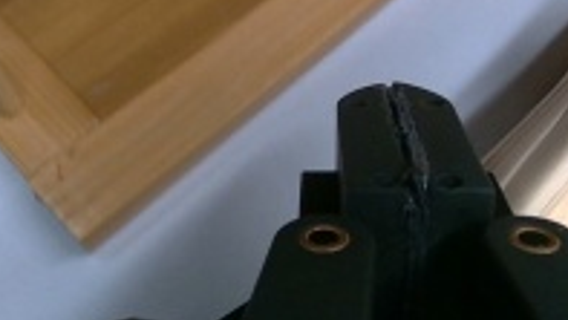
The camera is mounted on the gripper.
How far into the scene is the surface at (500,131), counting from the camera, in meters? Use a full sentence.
From where the picture was taken, the surface at (500,131) is about 0.162 m away.

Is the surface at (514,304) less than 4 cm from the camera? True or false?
false

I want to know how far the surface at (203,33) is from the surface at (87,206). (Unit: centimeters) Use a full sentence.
The vector from the surface at (203,33) to the surface at (87,206) has a length of 5.3 cm.

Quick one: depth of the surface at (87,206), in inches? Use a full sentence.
In camera coordinates, the surface at (87,206) has a depth of 5.6 in.

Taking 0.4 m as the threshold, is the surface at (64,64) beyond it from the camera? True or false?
false

